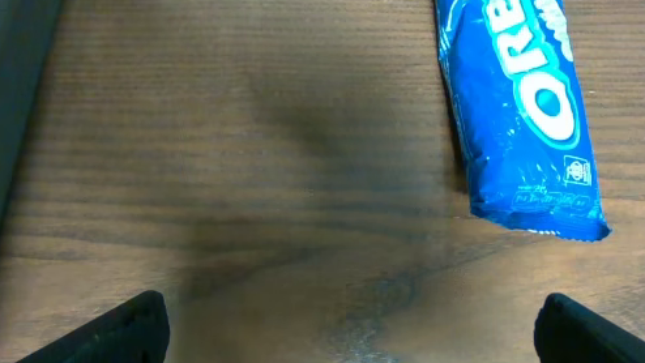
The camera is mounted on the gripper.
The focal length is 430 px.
camera-to-surface at (x=417, y=191) distance ... 18cm
camera range to the surface at (x=298, y=209) ... 17cm
additional distance the surface at (x=413, y=55) beyond the surface at (x=419, y=331) ... 3cm
depth offset the surface at (x=214, y=62) relative to the surface at (x=200, y=312) ... 3cm
straight-line distance the surface at (x=276, y=281) to the surface at (x=417, y=191) ... 7cm
the surface at (x=276, y=281) distance from viewpoint ... 17cm
